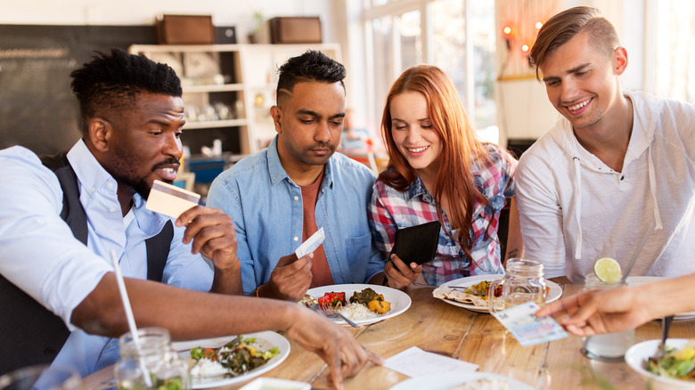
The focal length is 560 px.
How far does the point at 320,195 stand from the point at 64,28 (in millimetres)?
5356

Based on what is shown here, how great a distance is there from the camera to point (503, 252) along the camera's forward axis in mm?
2959

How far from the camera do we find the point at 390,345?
53.1 inches

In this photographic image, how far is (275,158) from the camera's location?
7.36ft

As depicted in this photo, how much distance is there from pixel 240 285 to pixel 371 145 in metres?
4.91

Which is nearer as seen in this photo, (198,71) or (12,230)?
(12,230)

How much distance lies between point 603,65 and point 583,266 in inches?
29.8

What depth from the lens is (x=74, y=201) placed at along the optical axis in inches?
57.0

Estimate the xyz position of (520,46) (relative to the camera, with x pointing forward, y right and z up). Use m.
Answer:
(4.92, 1.53, 1.31)

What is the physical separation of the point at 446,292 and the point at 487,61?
463 cm

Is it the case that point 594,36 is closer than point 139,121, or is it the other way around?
point 139,121

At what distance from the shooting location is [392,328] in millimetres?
1469

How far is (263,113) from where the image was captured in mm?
7094

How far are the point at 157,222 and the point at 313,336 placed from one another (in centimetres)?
79

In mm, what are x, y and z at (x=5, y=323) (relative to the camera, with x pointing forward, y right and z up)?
(1309, -805, -303)

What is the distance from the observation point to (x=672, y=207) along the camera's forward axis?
6.61 ft

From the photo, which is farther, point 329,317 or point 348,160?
point 348,160

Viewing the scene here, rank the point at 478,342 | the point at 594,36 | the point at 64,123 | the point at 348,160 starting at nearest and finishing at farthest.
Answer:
the point at 478,342, the point at 594,36, the point at 348,160, the point at 64,123

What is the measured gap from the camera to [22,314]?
52.1 inches

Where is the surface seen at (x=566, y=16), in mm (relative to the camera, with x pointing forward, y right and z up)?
(1963, 773, 631)

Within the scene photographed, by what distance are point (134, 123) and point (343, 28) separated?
6.44m

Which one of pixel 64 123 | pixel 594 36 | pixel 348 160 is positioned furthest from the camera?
pixel 64 123

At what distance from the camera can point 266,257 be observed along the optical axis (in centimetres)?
221
